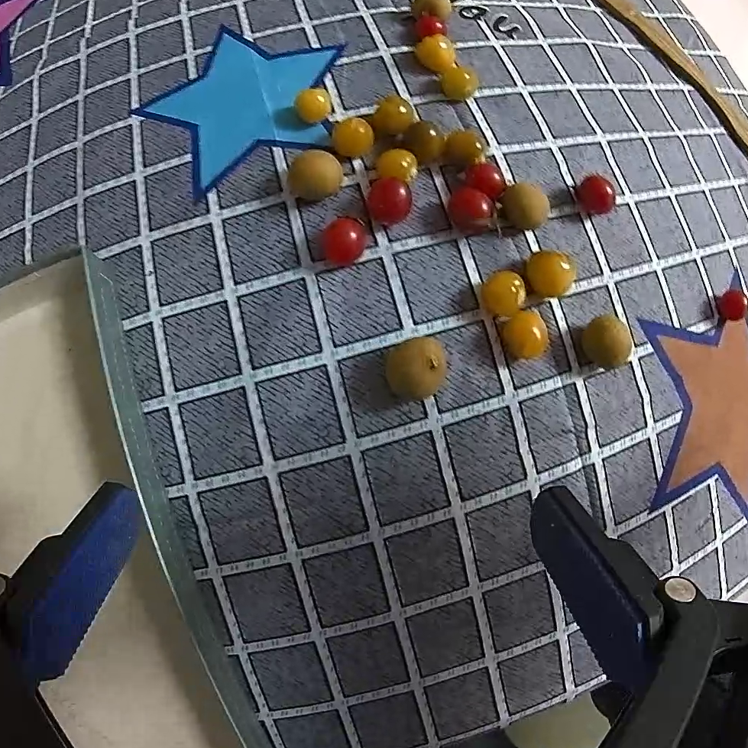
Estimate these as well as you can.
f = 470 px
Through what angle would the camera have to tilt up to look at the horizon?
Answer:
82 degrees
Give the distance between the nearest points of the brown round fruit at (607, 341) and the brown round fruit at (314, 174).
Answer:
13.7 cm
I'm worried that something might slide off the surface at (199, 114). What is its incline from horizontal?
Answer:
0 degrees
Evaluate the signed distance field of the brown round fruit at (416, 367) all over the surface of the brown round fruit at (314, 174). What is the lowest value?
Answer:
7.9 cm
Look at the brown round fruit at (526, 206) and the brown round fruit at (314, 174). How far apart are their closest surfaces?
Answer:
8.0 cm
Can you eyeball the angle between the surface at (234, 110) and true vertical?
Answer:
90 degrees
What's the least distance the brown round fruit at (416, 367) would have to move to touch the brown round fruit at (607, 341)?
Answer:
7.4 cm
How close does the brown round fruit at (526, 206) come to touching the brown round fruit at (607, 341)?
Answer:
5.3 cm
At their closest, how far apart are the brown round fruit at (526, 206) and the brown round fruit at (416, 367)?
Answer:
7.5 cm
